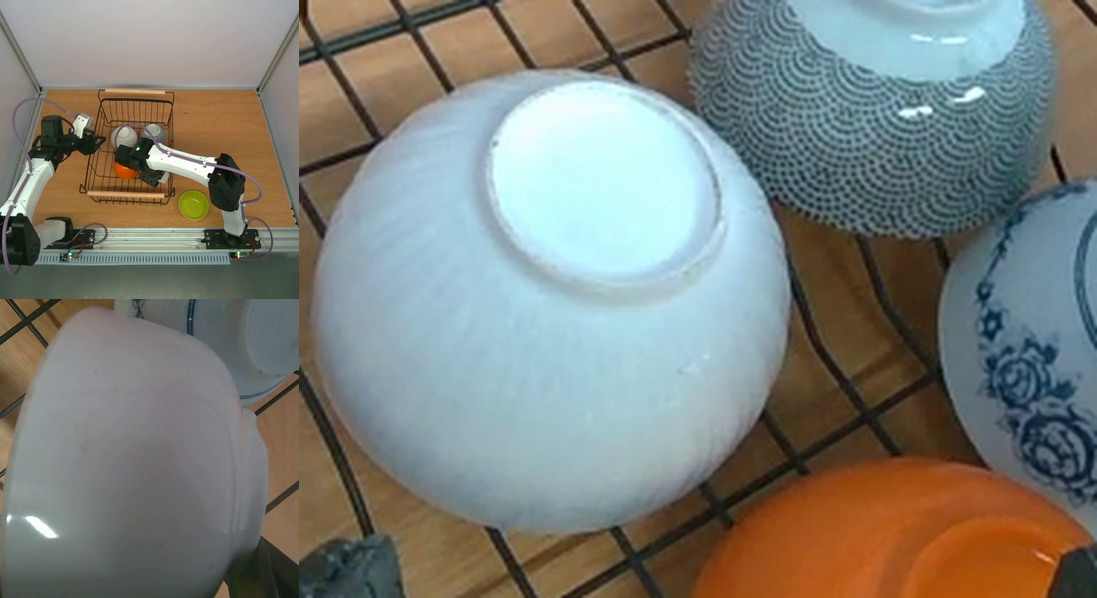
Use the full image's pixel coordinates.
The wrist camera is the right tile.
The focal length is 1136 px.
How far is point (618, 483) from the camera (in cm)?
24.7
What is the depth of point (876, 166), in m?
0.30
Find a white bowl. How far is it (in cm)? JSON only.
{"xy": [557, 296], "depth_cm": 23.5}
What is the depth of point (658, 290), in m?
0.24
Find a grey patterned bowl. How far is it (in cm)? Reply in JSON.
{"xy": [876, 70], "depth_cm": 30.7}
